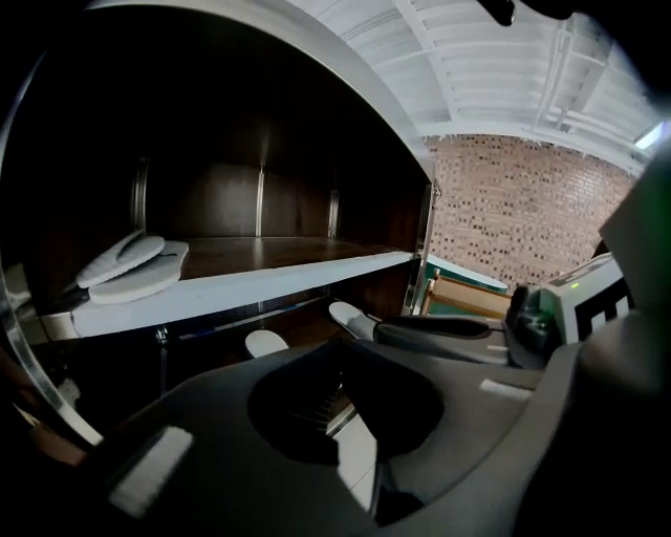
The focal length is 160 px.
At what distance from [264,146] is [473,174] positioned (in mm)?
2527

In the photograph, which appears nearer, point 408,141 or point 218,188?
point 408,141

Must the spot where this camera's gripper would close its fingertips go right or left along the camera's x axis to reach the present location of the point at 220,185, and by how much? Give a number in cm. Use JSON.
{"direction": "left", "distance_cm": 34.5}

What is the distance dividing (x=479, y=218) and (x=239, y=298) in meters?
2.531

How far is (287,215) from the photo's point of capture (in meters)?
0.571

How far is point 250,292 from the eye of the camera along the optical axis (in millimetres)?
136

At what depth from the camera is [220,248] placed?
26.3 cm

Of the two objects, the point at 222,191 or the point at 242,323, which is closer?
the point at 222,191

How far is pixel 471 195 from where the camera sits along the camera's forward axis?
1.624 meters

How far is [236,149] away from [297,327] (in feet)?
1.847

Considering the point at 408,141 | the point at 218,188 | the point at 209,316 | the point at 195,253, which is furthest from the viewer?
the point at 209,316

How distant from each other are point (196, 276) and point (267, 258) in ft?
0.341

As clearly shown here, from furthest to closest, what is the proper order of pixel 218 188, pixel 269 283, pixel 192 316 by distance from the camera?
1. pixel 218 188
2. pixel 269 283
3. pixel 192 316

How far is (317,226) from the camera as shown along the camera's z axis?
0.689 m

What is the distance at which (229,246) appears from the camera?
0.281m

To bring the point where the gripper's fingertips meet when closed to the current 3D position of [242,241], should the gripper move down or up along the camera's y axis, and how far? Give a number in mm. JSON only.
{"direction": "up", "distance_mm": 110}

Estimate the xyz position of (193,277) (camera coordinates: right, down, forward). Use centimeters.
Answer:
(-12.7, 1.2, 11.3)

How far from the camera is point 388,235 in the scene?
1.868ft

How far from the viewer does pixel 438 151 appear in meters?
1.784

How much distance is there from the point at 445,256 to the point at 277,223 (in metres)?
2.277

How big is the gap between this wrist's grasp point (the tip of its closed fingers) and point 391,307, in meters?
0.541

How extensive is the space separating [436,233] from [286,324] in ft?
7.539

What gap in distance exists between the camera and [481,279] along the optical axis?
1321 millimetres

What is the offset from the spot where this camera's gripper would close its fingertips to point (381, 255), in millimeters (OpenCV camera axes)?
(94, -73, 238)

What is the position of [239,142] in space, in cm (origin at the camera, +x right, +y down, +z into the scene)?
(-21.1, -26.7, 26.3)

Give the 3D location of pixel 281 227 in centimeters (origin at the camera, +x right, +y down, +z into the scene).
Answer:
(-20.2, -13.7, 56.2)
